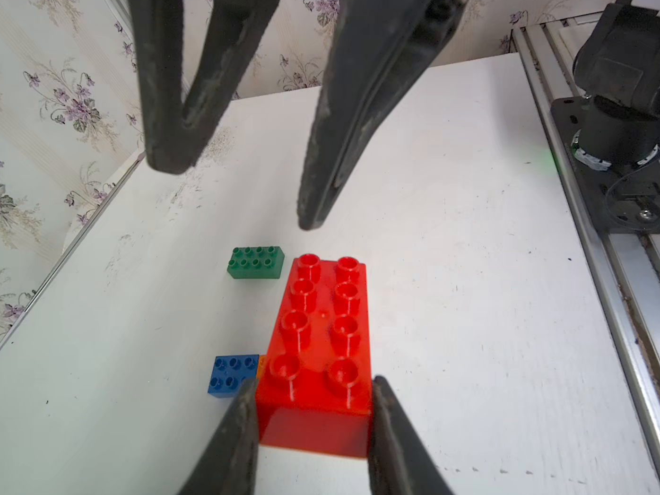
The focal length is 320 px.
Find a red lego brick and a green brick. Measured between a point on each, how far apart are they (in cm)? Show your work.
Red lego brick: pixel (313, 395), depth ≈ 8.2 cm
Green brick: pixel (256, 262), depth ≈ 38.3 cm
Offset in the image plane ≈ 7.2 cm
Depth offset = 38.3 - 8.2 = 30.1 cm
Total distance = sqrt(offset in the image plane^2 + depth offset^2) = sqrt(7.2^2 + 30.1^2) = 30.9 cm
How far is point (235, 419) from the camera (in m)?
0.076
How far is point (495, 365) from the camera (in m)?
0.267
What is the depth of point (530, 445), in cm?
23.1
